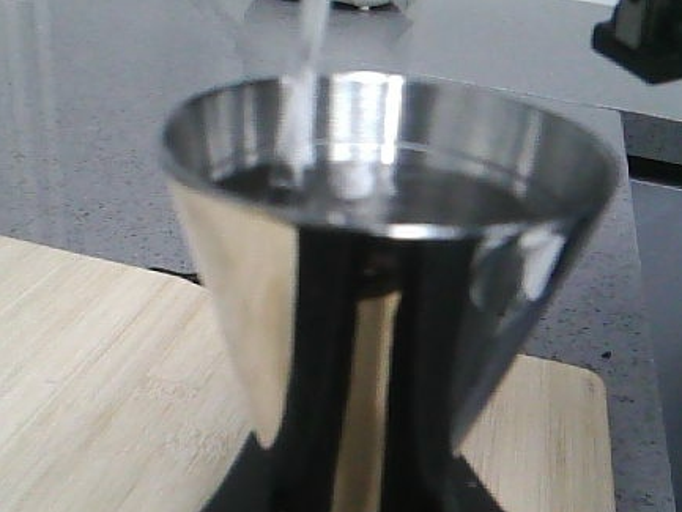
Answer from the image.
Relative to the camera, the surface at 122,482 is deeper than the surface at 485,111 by 0.125 meters.
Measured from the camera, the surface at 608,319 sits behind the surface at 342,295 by 0.308 meters.
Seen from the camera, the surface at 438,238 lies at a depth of 0.063 meters.
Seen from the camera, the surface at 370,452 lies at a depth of 0.080 meters.
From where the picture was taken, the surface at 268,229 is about 0.064 meters away.
